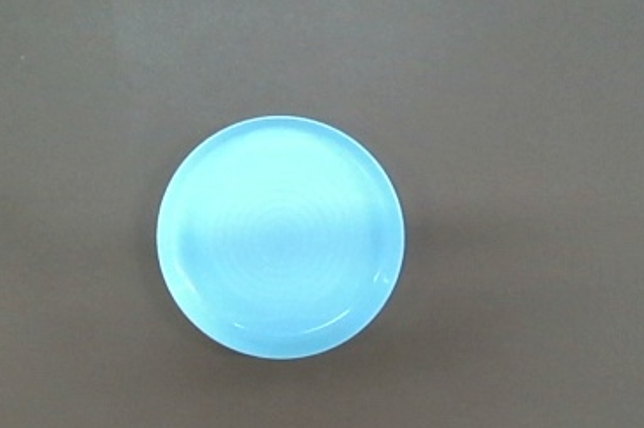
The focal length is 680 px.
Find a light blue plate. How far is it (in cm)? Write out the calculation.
Location: (278, 228)
Opposite edges: (157, 237), (402, 237)
Size in the image = 402 - 157 = 245 px
True size ~ 18.4 cm
Depth = focal length * true size / size in the image = 680 * 18.4 / 245 = 51.1 cm
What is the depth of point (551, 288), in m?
0.54
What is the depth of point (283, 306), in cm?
53.3
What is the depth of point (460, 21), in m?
0.48
